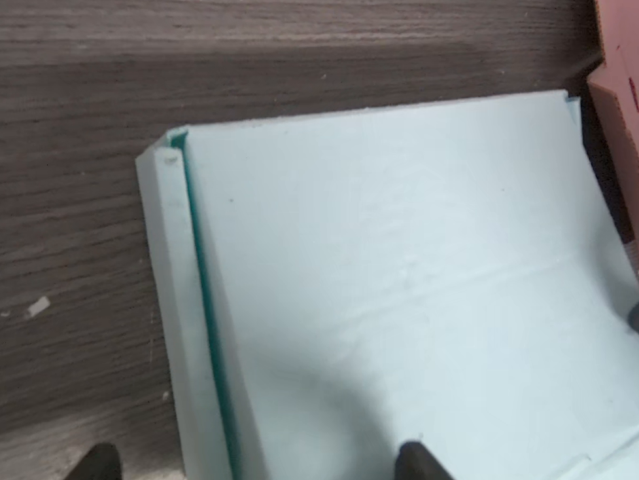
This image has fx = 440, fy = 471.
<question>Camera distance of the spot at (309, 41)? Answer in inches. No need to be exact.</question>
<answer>6 in</answer>
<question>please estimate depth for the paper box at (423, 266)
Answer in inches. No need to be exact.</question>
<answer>5 in</answer>
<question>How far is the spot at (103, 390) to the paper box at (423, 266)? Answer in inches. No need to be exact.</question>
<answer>4 in</answer>
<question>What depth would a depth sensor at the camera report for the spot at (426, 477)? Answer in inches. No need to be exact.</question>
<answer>3 in</answer>
